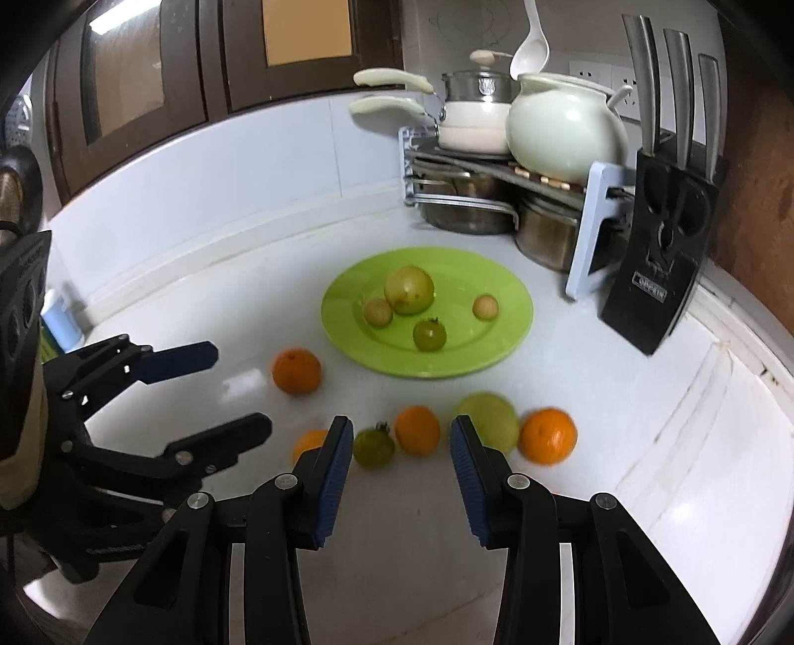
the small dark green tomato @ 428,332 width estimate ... 29 mm.
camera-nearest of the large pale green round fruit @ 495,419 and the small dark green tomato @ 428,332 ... The large pale green round fruit.
